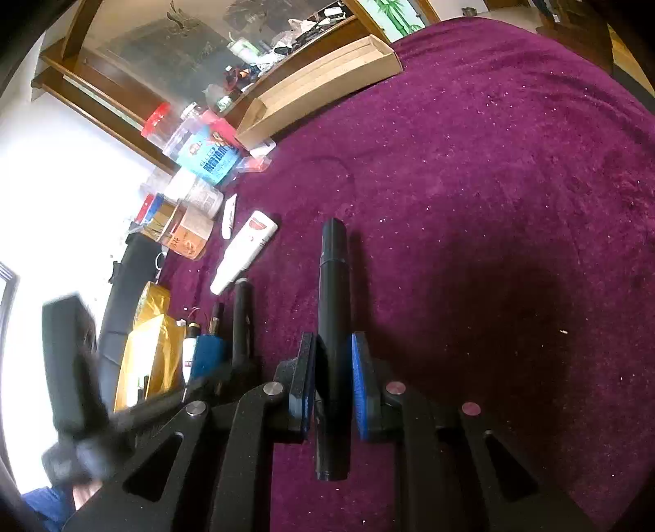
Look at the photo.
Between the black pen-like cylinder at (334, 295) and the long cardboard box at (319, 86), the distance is 335 mm.
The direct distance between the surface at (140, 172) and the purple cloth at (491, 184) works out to 2005 mm.
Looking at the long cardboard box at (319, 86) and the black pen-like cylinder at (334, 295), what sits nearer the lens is the black pen-like cylinder.
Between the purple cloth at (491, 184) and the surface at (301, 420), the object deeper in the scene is the purple cloth at (491, 184).
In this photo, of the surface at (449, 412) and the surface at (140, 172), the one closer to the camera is the surface at (449, 412).
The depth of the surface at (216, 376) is 150 mm.
